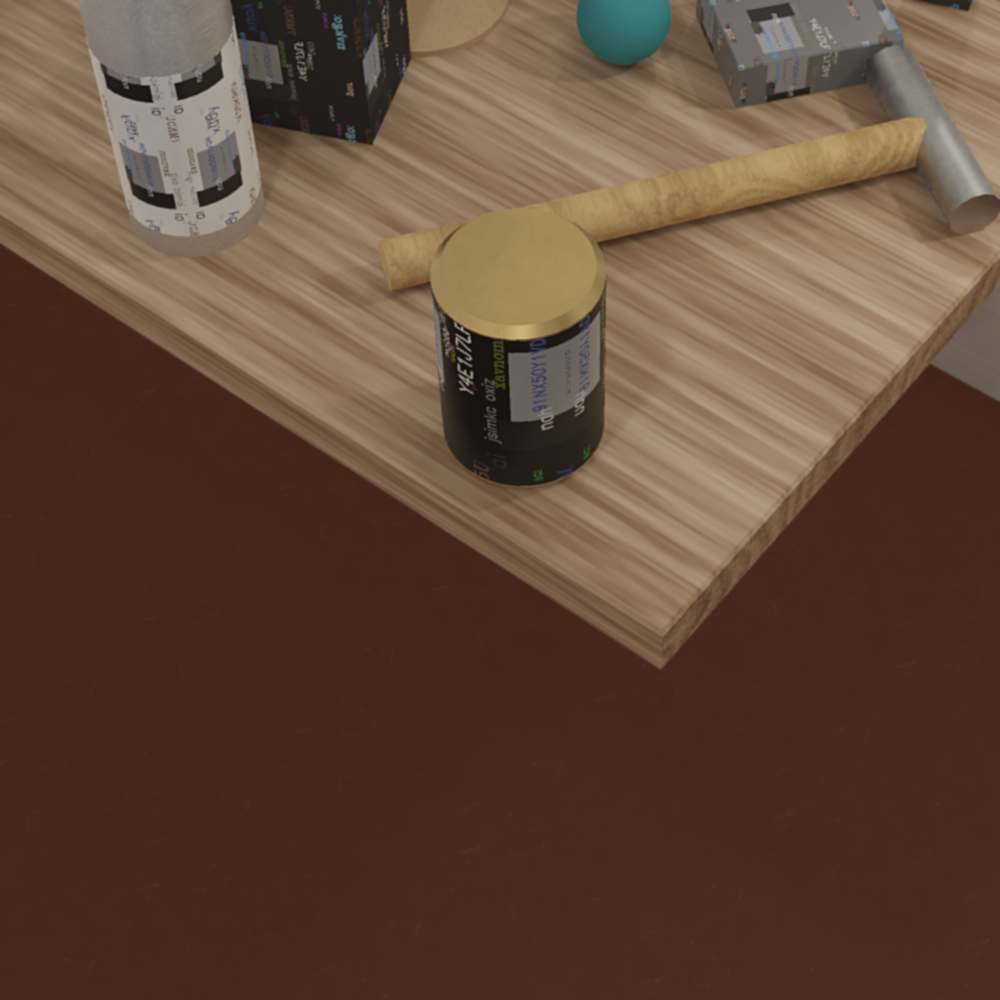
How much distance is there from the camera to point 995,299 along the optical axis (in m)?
2.011

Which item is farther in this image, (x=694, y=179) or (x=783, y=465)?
(x=694, y=179)

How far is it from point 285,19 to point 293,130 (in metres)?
0.075

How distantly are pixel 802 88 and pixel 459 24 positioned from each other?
0.611 feet

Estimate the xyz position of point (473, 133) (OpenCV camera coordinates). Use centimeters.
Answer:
(-1.4, -18.8, 110.8)

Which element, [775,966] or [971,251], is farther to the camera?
[775,966]

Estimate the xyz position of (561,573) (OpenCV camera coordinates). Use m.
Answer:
(0.027, 0.032, 0.947)

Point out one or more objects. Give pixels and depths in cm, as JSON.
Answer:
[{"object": "can", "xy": [520, 345], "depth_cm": 88.9}]

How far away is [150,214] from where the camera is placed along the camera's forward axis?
1.044 metres

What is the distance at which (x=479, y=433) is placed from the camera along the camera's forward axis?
94.5 centimetres

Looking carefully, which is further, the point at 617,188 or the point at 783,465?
the point at 617,188

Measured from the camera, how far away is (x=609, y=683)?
1.930 m

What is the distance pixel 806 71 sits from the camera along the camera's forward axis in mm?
1102

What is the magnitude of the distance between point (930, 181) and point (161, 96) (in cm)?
37.3

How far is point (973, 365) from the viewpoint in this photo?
209.5cm

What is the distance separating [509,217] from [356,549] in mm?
1125

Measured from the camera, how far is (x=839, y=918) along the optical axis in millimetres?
1789

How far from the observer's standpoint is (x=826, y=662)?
1.936m
